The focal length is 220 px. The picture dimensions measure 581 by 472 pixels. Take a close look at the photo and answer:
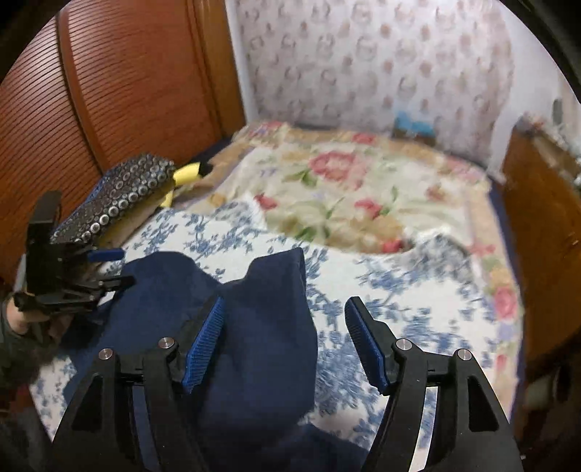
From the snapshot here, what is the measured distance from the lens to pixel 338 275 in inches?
8.92

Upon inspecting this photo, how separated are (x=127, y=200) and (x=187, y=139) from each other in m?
0.901

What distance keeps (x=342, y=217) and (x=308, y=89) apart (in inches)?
59.68

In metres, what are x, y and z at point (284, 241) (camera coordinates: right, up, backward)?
(0.000, -0.001, -0.266)

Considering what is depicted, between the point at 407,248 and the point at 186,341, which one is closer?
the point at 186,341

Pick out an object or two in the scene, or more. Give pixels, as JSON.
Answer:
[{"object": "wooden shutter door", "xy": [109, 91]}]

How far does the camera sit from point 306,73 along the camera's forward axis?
4.822 feet

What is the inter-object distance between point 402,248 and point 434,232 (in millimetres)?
150

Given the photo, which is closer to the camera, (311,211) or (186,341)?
(186,341)

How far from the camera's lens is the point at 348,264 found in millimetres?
233

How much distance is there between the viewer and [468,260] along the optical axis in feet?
1.543

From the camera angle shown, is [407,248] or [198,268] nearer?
[198,268]

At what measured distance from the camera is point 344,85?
1.428 meters

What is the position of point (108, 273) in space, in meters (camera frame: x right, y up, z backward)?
(-0.271, -0.051, -0.267)

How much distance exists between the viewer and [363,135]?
41.85 inches

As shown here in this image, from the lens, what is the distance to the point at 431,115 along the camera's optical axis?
49.14 inches

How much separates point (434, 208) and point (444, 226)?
10.0 cm

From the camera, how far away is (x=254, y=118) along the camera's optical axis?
204.0cm
